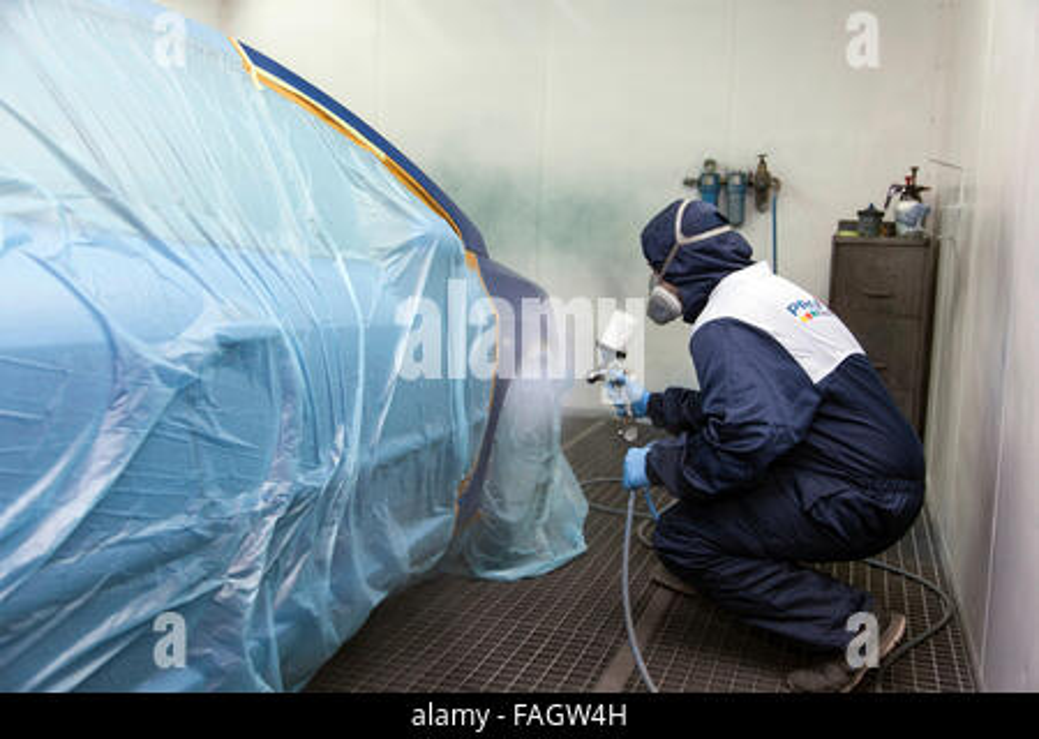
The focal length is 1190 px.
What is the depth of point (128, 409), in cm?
178.7
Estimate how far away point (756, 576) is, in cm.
249.6
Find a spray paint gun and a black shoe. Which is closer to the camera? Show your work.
Spray paint gun: pixel (615, 366), depth ≈ 279.5 cm
Black shoe: pixel (839, 666), depth ≈ 246.0 cm
Compare the depths: 246.0 < 279.5
Answer: black shoe
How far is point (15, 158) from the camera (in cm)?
181.8
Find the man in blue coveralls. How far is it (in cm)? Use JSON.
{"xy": [772, 446], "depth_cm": 235.3}
